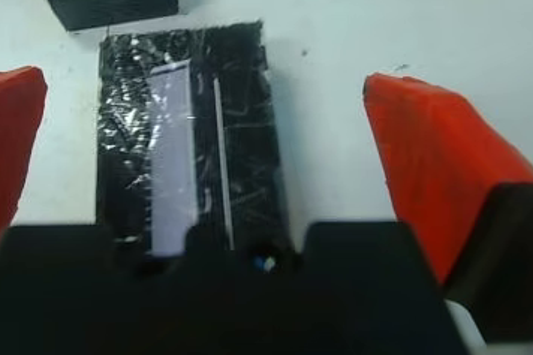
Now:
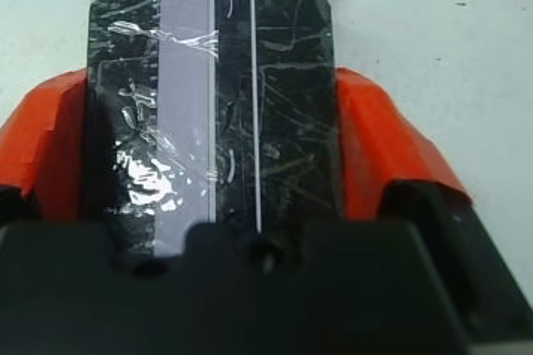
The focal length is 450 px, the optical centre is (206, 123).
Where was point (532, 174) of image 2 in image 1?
out of view
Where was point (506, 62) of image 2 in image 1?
out of view
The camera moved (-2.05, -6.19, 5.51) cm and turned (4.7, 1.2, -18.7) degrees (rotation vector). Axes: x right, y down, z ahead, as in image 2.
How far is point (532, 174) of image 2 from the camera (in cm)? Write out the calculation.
Same point in image 1: out of view, so can't triangulate
Depth ≈ 13.4 cm
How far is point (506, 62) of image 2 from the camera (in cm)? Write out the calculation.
Same point in image 1: out of view, so can't triangulate
Depth ≈ 15.2 cm
